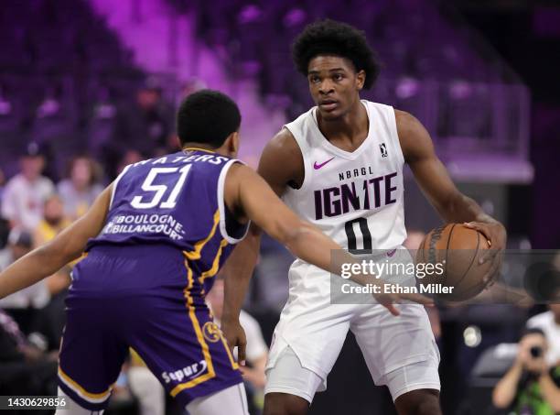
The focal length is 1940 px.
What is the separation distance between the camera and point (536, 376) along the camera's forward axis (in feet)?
42.4

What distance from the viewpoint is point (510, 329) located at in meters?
16.3

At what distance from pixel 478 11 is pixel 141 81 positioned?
9412 mm

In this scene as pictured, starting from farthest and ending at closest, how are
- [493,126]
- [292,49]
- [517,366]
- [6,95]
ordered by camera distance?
[493,126] → [6,95] → [517,366] → [292,49]

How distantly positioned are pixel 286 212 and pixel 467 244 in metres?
1.44

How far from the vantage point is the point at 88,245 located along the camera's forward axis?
7.30 meters

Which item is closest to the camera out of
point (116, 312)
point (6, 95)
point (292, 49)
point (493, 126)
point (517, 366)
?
point (116, 312)

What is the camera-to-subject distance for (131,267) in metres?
6.90

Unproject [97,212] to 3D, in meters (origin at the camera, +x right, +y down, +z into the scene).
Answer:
(-0.72, 0.02, 7.71)

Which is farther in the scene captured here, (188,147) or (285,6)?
(285,6)

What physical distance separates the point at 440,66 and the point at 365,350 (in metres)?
19.6

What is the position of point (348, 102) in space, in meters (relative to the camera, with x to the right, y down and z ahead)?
(0.31, -0.48, 8.86)

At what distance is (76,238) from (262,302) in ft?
33.9

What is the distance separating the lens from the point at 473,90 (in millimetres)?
27594

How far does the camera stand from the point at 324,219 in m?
9.04

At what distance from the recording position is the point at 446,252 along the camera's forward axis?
8.41 metres

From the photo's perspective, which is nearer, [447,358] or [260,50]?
[447,358]

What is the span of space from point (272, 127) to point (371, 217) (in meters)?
16.3

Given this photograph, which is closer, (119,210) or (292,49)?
(119,210)

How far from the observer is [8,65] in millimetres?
23703

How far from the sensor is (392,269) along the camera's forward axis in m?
9.05

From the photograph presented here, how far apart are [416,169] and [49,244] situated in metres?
2.14

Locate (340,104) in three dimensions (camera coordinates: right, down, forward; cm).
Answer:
(28, -46, 880)
